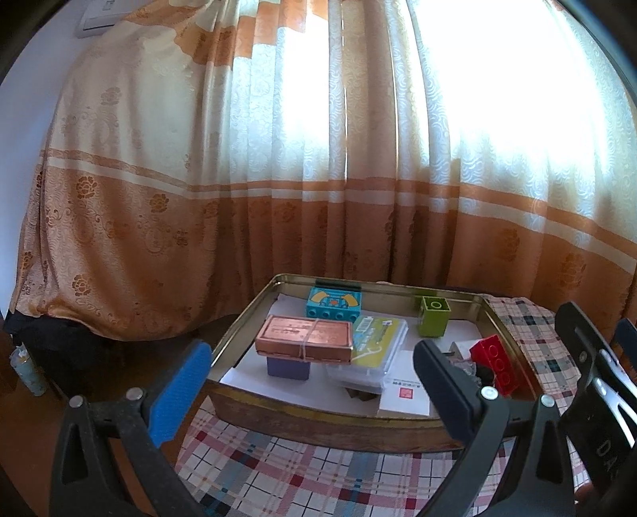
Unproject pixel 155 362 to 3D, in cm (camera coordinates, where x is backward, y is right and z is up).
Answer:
(-94.7, -76.2, -43.7)

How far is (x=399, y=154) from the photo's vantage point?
1.665 feet

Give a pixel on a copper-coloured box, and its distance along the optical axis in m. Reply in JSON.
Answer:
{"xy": [304, 344], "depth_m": 0.169}

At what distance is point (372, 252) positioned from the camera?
23.93 inches

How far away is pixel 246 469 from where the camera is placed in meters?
0.13

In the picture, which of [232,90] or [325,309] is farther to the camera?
[232,90]

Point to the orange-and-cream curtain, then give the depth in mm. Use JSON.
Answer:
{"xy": [278, 158], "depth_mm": 771}

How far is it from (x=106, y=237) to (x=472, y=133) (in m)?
1.07

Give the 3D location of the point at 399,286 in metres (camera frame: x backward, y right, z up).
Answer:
(-0.298, 0.113, -0.018)

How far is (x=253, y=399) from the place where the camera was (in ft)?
0.47

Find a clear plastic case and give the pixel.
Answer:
[378,350]

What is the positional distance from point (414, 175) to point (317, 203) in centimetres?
31.1

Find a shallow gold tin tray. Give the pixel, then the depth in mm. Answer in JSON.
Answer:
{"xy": [318, 417], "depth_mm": 134}

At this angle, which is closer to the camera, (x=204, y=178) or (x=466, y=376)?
(x=466, y=376)

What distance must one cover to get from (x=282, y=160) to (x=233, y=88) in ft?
1.80

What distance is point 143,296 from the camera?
2.528 ft

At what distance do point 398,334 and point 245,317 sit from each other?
0.15 m

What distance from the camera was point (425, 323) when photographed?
25.5 centimetres

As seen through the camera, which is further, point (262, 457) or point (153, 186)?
point (153, 186)

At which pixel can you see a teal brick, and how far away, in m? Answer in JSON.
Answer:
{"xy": [334, 304], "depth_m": 0.277}

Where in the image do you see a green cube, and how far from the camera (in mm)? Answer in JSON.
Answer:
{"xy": [433, 315], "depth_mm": 248}

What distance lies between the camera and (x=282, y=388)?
7.79 inches

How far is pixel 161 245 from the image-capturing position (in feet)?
2.68
